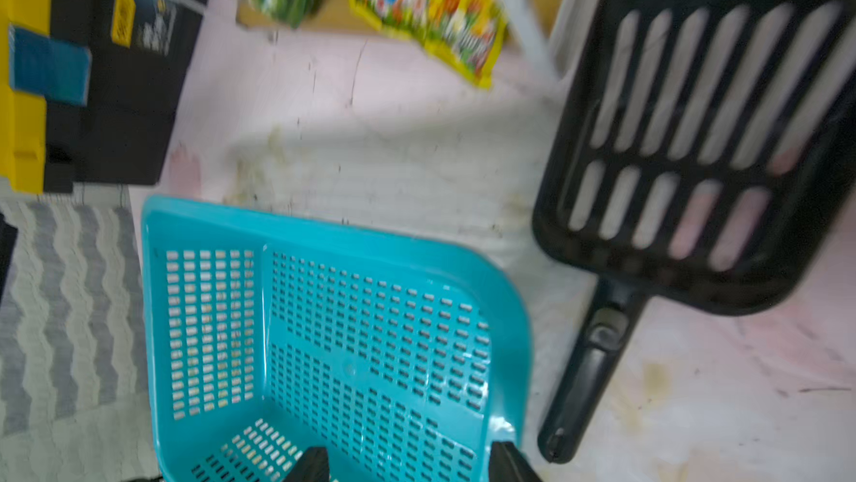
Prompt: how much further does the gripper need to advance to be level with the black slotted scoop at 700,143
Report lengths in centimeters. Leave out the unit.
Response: 10

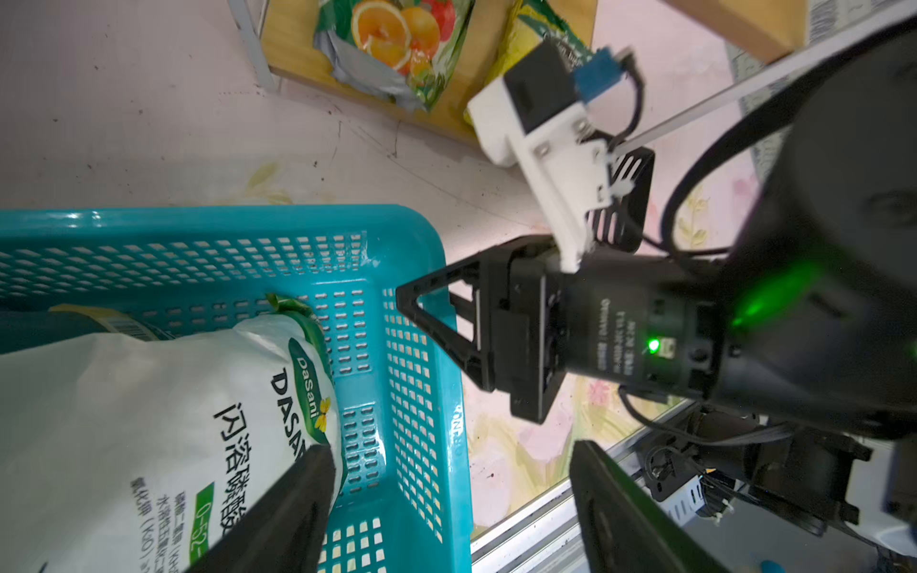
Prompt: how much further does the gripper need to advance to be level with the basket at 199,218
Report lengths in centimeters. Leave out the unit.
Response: 10

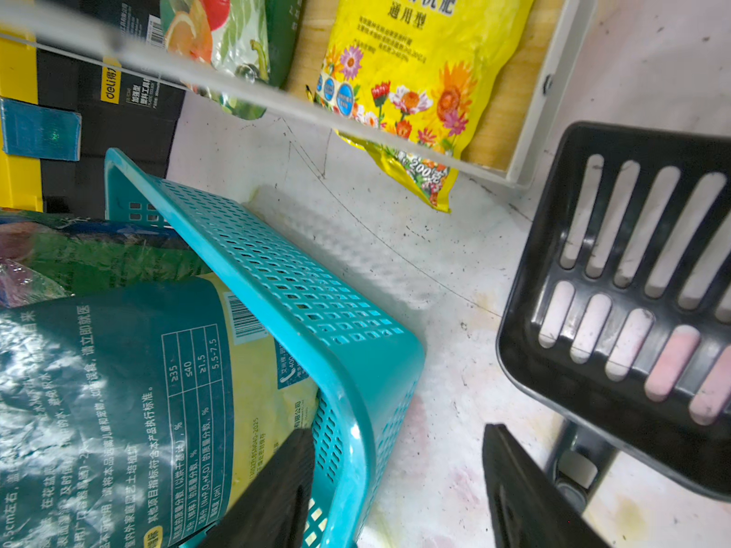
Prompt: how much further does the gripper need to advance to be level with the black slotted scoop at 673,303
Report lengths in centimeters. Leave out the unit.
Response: 5

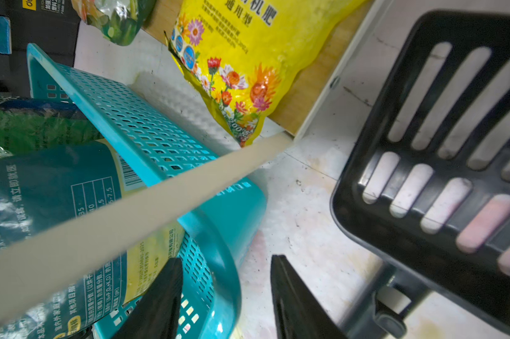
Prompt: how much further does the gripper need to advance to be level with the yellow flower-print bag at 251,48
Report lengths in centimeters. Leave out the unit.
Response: 7

